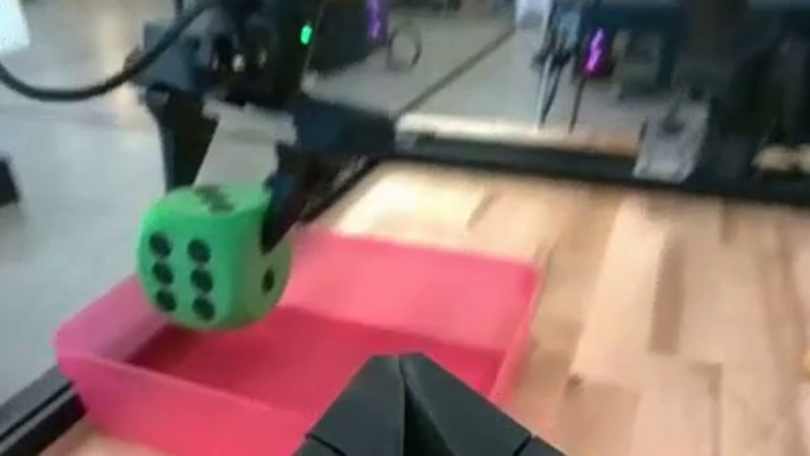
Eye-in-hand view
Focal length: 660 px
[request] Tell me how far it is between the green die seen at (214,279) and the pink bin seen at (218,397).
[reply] 8.7 centimetres.
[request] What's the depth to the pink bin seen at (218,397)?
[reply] 33.7 centimetres.
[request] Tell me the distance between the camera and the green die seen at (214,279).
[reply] 40.0 centimetres.
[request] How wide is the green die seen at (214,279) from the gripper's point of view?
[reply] 9.7 centimetres.
